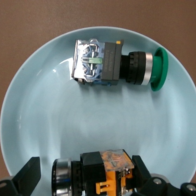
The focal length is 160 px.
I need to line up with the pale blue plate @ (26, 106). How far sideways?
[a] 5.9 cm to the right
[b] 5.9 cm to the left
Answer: b
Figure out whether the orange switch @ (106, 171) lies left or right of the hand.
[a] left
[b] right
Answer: b
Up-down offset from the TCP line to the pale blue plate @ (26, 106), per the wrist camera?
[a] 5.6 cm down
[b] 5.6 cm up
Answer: b
